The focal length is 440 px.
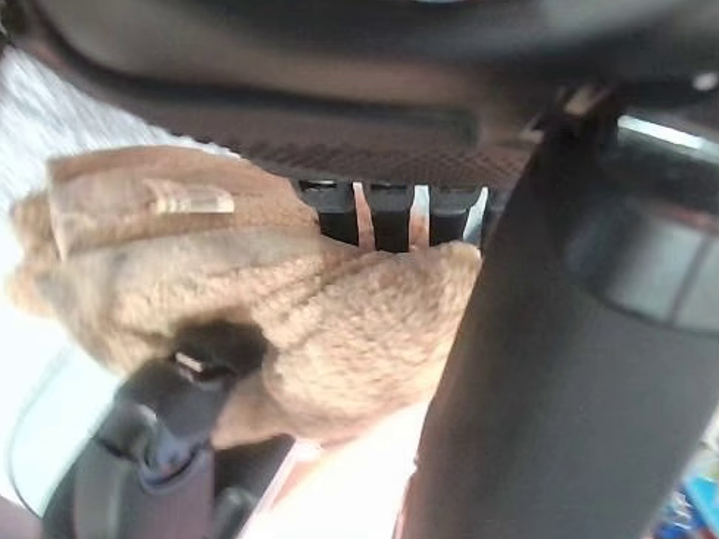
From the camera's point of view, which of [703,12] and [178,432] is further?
[178,432]

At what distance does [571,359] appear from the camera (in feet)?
0.172

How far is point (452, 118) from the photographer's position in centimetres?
5.7

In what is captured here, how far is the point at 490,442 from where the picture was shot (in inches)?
2.46

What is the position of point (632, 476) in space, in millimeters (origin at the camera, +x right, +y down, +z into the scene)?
(36, 27, 53)

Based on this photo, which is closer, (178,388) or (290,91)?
(290,91)

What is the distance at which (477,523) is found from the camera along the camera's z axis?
0.067 meters

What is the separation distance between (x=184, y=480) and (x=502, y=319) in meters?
0.141

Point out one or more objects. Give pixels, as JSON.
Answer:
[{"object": "cloth", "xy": [288, 306]}]

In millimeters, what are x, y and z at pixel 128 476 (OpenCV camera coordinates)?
(-67, 61, 135)

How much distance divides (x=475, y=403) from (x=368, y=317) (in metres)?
0.063

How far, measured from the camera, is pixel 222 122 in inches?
2.63

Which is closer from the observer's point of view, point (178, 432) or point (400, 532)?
point (400, 532)

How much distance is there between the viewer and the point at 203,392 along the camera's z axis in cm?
13.9

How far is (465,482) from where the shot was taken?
67mm

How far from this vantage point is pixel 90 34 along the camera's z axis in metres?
0.058

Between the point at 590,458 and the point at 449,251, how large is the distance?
7.3cm
